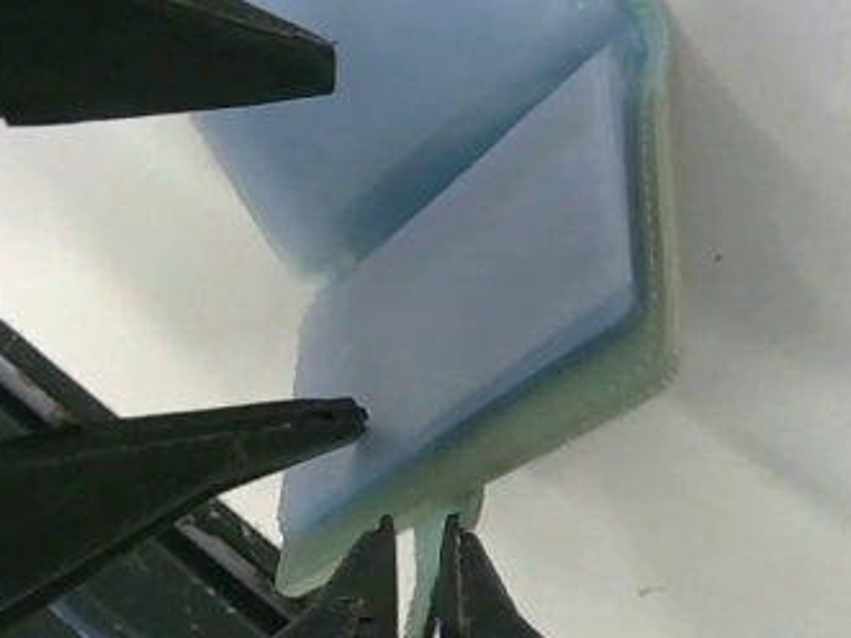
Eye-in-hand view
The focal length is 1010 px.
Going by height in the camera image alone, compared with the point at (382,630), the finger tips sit higher.
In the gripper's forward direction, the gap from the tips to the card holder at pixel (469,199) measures 7 centimetres.
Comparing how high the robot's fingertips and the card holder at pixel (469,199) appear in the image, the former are lower.
